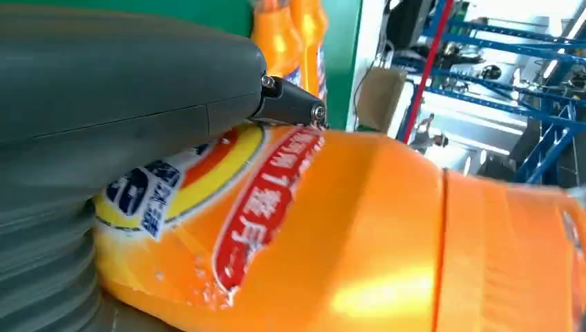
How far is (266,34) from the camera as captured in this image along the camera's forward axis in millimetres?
381

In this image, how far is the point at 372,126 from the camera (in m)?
1.066

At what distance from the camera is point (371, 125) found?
1.065m
